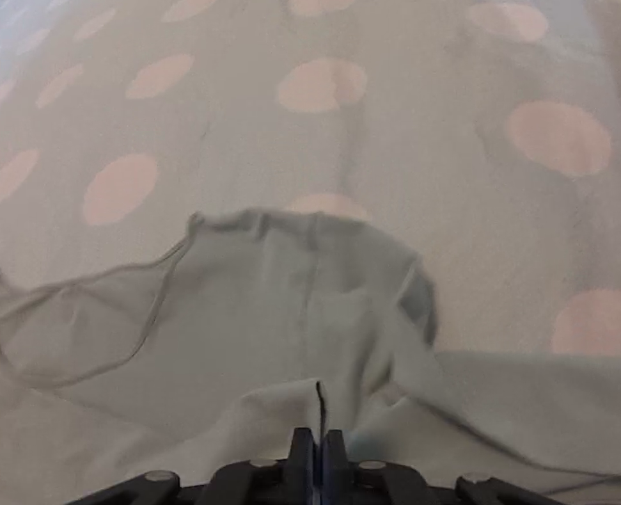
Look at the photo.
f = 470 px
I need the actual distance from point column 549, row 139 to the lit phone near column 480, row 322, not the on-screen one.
not in this picture
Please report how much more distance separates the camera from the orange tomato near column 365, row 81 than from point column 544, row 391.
not found
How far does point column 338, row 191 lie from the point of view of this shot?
0.311 m
